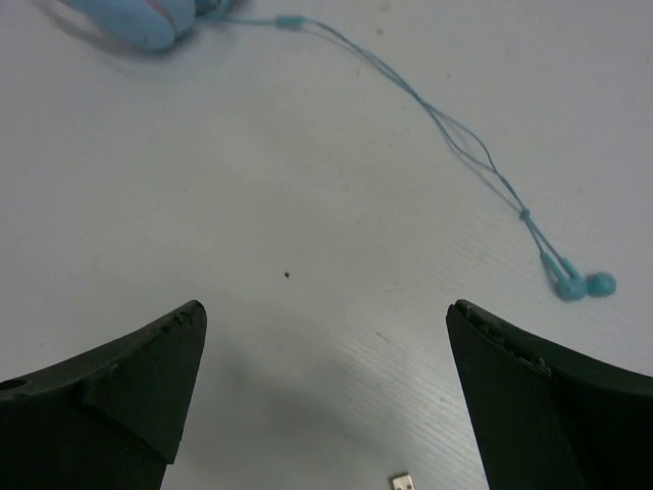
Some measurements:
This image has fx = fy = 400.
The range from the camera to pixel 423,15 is 13.1 inches.
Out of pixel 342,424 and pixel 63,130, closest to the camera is pixel 342,424.
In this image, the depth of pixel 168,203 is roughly 11.3 inches.
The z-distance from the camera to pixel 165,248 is 10.9 inches.
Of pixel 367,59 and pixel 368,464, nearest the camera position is pixel 368,464.
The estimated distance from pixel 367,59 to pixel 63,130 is 9.7 inches.
